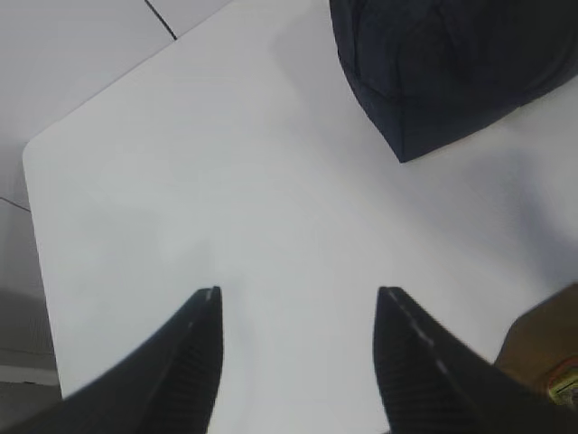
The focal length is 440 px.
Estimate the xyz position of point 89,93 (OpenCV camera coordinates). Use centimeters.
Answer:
(-28.7, -15.7, 64.5)

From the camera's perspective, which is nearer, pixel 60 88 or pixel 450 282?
pixel 450 282

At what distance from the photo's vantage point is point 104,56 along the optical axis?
612 millimetres

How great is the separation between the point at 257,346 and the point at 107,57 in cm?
44.5

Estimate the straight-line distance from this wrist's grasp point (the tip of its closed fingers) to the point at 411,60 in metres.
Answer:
0.245

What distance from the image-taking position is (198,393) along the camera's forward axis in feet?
0.364

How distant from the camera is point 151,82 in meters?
0.623

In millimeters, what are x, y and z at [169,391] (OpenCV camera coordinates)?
(-25, 39, 93)

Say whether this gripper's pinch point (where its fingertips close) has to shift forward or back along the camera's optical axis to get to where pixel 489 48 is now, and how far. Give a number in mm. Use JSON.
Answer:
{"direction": "forward", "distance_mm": 194}

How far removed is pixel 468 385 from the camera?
78 mm

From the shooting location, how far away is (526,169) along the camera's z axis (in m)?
0.394

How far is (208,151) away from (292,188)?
12.8 cm

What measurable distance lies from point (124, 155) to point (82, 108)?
137 millimetres

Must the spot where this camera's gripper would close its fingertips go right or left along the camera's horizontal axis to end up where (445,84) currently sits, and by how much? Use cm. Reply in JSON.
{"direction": "right", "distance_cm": 11.2}

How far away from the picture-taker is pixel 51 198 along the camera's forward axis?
603mm

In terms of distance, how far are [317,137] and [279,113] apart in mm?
63

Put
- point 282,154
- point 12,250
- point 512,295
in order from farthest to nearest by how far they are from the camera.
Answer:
point 12,250 > point 282,154 > point 512,295

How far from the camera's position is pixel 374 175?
0.445 metres

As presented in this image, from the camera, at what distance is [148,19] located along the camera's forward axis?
1.970 feet

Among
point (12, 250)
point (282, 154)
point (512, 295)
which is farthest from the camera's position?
point (12, 250)

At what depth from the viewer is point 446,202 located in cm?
40.8

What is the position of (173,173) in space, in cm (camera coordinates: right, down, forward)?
(-14.1, -3.6, 54.3)

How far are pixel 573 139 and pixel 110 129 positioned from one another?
21.40 inches

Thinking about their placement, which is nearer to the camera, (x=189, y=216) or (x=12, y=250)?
(x=189, y=216)

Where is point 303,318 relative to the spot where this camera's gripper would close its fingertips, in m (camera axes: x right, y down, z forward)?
(0.011, 0.072, 0.294)

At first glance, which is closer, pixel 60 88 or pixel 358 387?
pixel 358 387

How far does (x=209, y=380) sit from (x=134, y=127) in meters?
0.538
